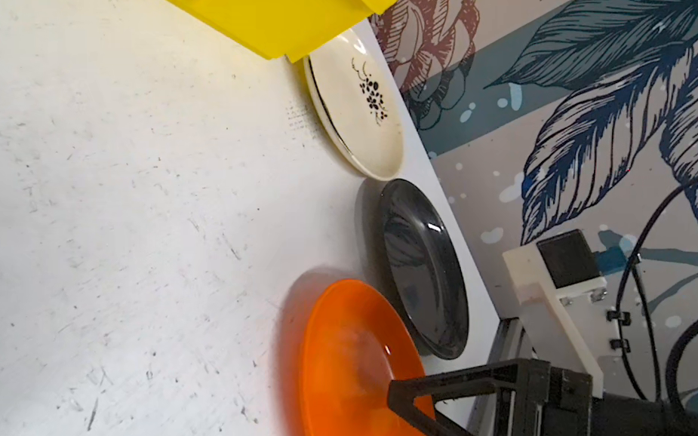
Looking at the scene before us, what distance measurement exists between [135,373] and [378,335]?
201 mm

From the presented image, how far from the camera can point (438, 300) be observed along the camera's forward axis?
491 millimetres

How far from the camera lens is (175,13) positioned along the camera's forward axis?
307 millimetres

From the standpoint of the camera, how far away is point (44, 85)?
0.682 feet

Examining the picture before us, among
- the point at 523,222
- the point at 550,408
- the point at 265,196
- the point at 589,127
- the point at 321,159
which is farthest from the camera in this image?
the point at 523,222

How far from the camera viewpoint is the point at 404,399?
1.063 ft

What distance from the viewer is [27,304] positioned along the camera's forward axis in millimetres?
172

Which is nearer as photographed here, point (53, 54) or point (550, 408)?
point (53, 54)

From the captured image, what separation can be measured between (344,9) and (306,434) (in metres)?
0.25

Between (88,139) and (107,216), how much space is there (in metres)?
0.04

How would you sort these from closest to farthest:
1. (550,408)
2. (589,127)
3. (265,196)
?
(550,408)
(265,196)
(589,127)

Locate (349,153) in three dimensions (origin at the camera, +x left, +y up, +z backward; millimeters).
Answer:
(4, 48, -417)

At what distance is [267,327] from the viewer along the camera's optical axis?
28.8 centimetres

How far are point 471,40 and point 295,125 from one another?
325 mm

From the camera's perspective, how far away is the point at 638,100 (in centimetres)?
59.4

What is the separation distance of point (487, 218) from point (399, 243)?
0.853 feet

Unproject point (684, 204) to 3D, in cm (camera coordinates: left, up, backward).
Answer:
(-32.3, 1.2, -60.8)

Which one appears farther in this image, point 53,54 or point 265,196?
point 265,196

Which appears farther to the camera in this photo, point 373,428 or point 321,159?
point 321,159

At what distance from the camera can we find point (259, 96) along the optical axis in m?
0.36

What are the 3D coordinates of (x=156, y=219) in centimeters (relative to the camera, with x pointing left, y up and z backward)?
(9.7, -0.1, -24.1)

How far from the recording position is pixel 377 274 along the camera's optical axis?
1.397 ft

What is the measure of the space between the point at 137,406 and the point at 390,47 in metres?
0.56
